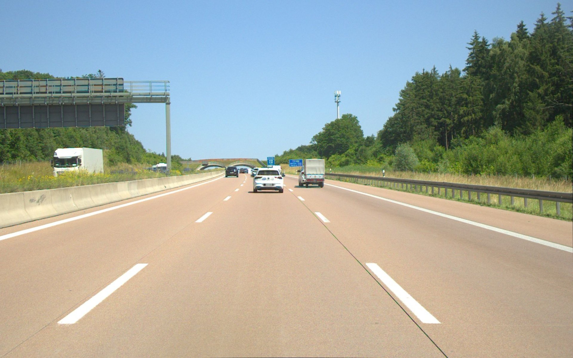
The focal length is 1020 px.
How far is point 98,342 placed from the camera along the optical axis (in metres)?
8.81

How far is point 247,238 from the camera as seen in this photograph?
21289 millimetres

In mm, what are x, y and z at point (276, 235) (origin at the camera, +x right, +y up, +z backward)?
(-171, -1300, -22280)

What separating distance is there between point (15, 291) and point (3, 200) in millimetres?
13068

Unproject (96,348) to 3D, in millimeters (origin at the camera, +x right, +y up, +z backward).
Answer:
(-1574, -1439, -8573)

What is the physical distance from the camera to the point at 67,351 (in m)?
8.37

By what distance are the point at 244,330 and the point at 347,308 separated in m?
1.58

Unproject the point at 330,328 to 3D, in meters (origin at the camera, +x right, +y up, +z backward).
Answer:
(0.44, -1.43, -9.66)

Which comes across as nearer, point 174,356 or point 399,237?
point 174,356

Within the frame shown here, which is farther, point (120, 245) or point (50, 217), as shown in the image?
point (50, 217)

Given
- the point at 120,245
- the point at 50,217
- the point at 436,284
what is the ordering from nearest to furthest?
the point at 436,284 → the point at 120,245 → the point at 50,217

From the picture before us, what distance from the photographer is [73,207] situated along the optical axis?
32.8 m

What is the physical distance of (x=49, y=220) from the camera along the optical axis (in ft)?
91.5

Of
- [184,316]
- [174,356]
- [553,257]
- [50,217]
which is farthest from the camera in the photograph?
[50,217]

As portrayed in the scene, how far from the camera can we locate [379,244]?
64.8 ft

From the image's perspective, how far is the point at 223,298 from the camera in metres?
11.7

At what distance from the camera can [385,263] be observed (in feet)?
52.4

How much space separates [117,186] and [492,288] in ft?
103

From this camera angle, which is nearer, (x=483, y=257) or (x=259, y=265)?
(x=259, y=265)

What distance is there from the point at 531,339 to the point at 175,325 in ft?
10.9

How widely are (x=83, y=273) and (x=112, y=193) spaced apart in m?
27.2

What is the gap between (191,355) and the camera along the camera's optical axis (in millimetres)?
8194

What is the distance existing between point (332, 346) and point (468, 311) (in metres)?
2.70
